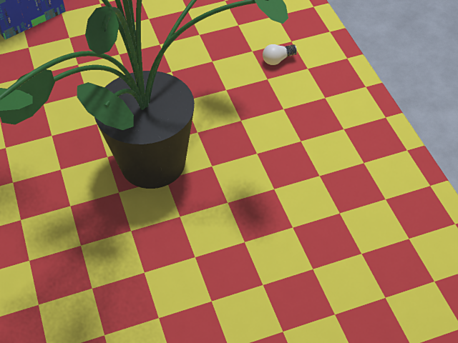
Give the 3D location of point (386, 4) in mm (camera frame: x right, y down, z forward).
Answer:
(380, -405, 1811)

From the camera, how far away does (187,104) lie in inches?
26.32

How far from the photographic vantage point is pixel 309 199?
0.702m

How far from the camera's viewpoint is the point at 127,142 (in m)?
0.642

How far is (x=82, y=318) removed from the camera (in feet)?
2.064

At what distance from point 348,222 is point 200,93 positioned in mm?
217

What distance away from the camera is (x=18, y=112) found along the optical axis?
547mm

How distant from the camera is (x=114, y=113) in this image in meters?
0.602

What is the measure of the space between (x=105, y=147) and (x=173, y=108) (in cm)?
11.4

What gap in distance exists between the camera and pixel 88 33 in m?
0.477

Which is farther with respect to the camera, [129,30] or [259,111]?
[259,111]

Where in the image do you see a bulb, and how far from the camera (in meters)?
(278, 53), 0.799 meters

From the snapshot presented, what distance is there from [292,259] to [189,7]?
24.1 centimetres

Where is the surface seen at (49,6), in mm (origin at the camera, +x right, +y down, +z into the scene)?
(-206, -189, 857)

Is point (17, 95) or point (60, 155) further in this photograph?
point (60, 155)

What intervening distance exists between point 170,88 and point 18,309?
0.773ft

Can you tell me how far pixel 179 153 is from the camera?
26.90 inches
